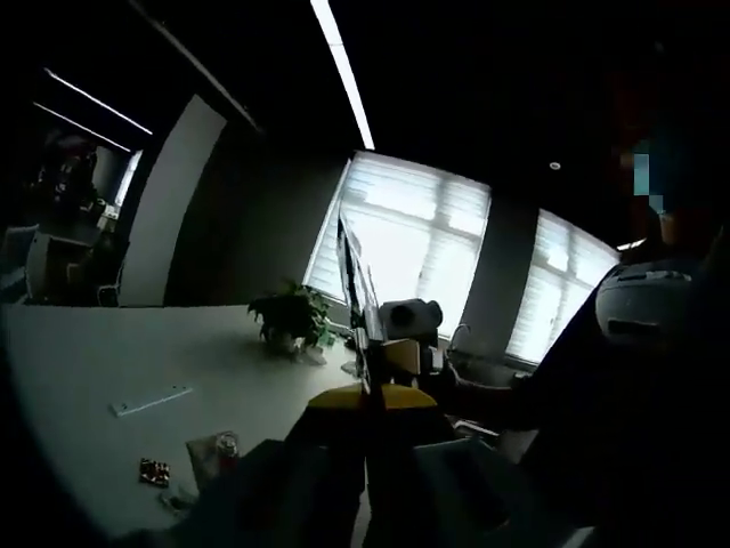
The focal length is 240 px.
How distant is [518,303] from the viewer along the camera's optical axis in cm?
227.5

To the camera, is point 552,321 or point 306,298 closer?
point 306,298

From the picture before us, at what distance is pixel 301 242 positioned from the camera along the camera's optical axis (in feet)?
8.80

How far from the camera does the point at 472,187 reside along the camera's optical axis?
249.4 centimetres

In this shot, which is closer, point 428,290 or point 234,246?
point 428,290

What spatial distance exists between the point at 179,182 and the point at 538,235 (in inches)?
168.30

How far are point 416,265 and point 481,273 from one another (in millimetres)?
717

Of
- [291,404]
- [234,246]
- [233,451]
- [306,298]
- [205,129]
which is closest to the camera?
[233,451]

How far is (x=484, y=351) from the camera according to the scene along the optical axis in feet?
7.49

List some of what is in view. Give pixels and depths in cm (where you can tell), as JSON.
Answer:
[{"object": "potted plant", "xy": [293, 317], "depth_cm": 104.7}, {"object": "white table", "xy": [102, 377]}]

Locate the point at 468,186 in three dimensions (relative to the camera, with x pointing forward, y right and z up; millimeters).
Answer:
(2504, 1148, 1014)

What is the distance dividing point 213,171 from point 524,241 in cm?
440.5

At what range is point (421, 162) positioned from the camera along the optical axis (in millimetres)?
2575

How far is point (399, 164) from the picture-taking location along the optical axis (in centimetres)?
265.2

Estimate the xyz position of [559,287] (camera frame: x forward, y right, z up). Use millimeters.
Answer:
(2239, 2297, -159)

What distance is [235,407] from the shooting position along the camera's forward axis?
0.54 metres

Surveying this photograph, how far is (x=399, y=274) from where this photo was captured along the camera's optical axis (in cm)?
256.2

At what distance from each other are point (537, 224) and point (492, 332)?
1.40 meters
